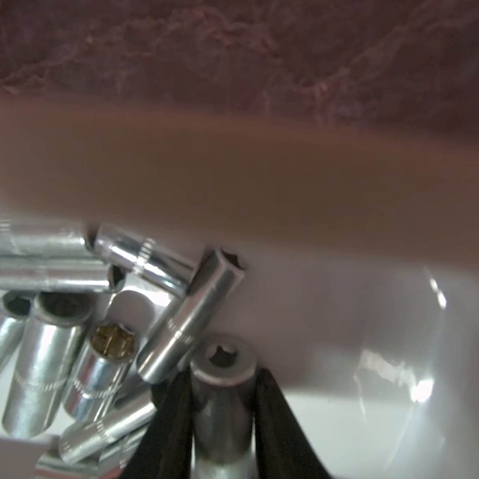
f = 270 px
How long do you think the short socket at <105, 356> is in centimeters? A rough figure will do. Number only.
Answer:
4
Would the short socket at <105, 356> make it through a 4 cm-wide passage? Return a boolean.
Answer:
True
